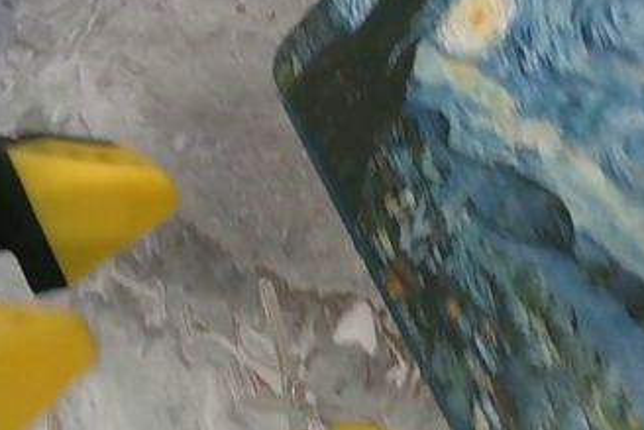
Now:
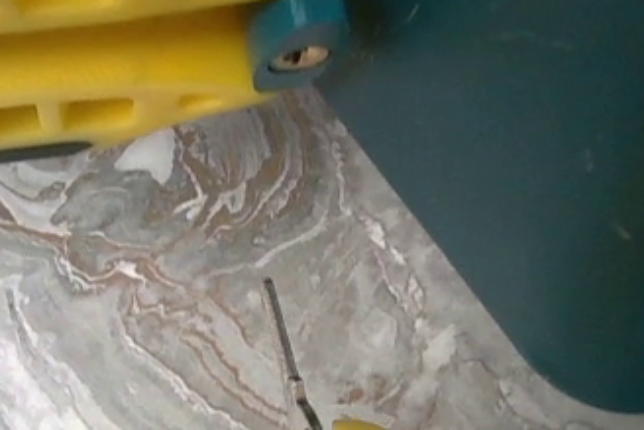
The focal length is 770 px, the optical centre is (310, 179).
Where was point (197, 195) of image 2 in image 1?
[400, 364]
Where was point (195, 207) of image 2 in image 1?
[400, 374]
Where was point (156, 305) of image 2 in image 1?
out of view
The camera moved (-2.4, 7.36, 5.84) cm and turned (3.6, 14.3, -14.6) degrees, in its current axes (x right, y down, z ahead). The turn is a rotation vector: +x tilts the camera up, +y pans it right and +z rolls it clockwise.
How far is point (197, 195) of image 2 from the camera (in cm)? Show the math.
Same point in image 1: (400, 364)
Lens distortion: small
With the camera's turn undone = (400, 364) rotated by (-3.6, -14.3, 14.6) degrees = (151, 410)
Parallax in y = 410 − 195 = 215 px
Pixels from centre = 410 − 179 = 231 px
Depth = (focal length × move down − pixels from centre × move ahead) ÷ parallax = (770 × 7.36 − 231 × 5.84) ÷ 215 = (5667.2 − 1349.04) ÷ 215 = 4318.16 ÷ 215 = 20.1 cm
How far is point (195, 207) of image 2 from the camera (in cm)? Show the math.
Same point in image 1: (400, 374)
Lens distortion: small
With the camera's turn undone = (400, 374) rotated by (-3.6, -14.3, 14.6) degrees = (149, 421)
Parallax in y = 421 − 207 = 214 px
Pixels from centre = 421 − 179 = 242 px
Depth = (focal length × move down − pixels from centre × move ahead) ÷ parallax = (770 × 7.36 − 242 × 5.84) ÷ 214 = (5667.2 − 1413.28) ÷ 214 = 4253.92 ÷ 214 = 19.9 cm
